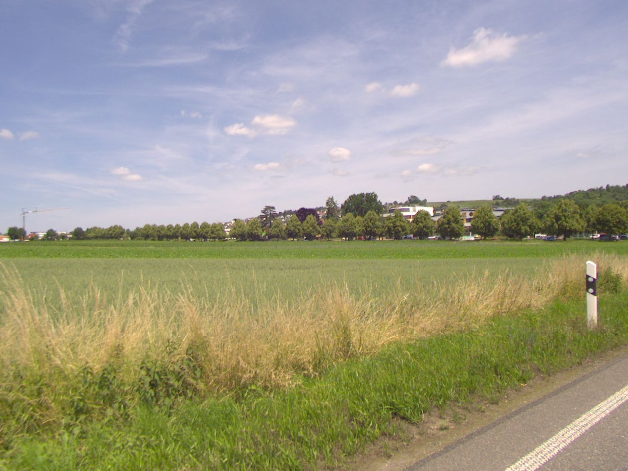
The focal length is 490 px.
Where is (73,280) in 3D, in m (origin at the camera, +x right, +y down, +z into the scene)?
(-7.67, 1.37, 15.08)

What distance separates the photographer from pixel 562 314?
316 inches

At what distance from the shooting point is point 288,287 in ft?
41.7

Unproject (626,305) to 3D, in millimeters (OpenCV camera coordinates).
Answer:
(5519, 1197, 9377)

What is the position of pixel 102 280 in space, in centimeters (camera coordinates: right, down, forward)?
(-664, 136, 1489)

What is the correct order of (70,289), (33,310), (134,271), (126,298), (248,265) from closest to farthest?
(33,310), (126,298), (70,289), (134,271), (248,265)

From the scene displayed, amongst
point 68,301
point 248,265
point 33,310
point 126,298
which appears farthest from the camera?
point 248,265

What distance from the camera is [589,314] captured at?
7.82 meters

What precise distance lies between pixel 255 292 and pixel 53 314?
490 centimetres

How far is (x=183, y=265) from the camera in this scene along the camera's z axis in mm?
21200

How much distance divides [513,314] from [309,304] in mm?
3500

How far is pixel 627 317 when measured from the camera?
27.0ft

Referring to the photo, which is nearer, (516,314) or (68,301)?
(516,314)

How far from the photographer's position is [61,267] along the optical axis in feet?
62.2

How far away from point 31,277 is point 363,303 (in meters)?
12.4

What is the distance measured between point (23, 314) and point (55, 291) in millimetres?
4067

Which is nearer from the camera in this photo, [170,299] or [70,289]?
[170,299]

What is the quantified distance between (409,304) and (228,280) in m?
7.16

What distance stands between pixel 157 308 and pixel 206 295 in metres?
2.21

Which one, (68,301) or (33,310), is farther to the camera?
(68,301)

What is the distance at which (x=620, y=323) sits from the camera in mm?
7841

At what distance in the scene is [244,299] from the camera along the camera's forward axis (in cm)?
1036

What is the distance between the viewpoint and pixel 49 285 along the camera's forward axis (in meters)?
13.5
